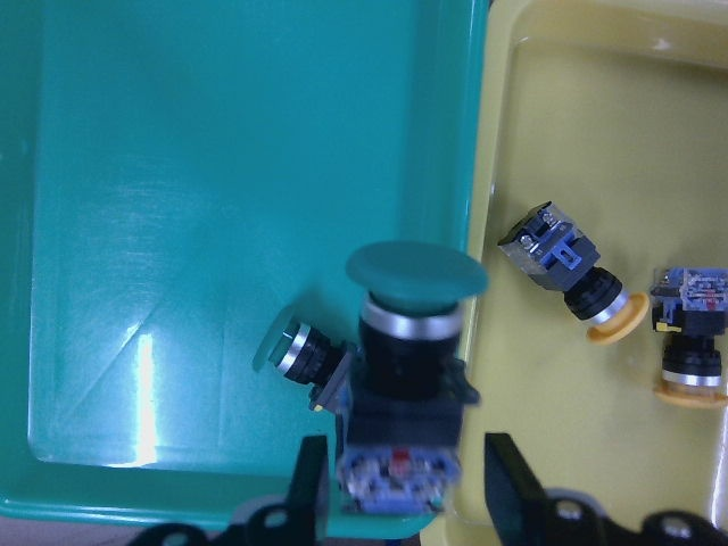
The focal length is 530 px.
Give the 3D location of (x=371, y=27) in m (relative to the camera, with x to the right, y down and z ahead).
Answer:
(0.003, -0.133, 0.286)

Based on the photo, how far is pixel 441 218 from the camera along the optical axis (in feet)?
0.927

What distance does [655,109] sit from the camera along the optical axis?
304mm

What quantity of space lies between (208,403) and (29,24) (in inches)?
8.67

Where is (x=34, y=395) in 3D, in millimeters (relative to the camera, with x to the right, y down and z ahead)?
(-180, 66, 286)

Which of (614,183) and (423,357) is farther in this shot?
(614,183)

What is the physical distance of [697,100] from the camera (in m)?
0.305

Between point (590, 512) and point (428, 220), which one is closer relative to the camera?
point (590, 512)

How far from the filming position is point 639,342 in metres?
0.315

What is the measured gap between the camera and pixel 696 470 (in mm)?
325

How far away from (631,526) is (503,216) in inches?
8.17

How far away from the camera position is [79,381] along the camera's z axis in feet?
0.943

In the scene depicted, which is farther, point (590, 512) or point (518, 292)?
point (518, 292)

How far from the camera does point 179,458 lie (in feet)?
0.967

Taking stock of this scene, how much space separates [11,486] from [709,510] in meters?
0.404

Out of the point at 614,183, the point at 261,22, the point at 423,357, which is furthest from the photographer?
the point at 614,183

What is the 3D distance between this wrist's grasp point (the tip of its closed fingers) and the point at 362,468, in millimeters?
30

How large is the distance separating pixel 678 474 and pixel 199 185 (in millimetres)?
333

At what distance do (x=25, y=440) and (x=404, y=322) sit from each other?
23.7 centimetres

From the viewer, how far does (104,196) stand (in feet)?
0.927

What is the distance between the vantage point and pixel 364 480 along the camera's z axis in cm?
18.7

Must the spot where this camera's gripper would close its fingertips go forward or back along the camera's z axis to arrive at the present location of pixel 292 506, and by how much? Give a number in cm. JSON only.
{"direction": "back", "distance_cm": 4.5}

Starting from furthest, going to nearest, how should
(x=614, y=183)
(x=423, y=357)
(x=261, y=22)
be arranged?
(x=614, y=183), (x=261, y=22), (x=423, y=357)

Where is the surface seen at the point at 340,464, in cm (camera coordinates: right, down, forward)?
(-0.9, 6.8, 18.8)

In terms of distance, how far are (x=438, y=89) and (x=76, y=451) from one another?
28.1 cm

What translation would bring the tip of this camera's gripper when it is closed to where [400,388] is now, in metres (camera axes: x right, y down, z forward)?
(0.000, -0.018, 0.020)

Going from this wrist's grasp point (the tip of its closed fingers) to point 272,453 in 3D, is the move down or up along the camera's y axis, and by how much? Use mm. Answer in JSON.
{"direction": "down", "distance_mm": 44}
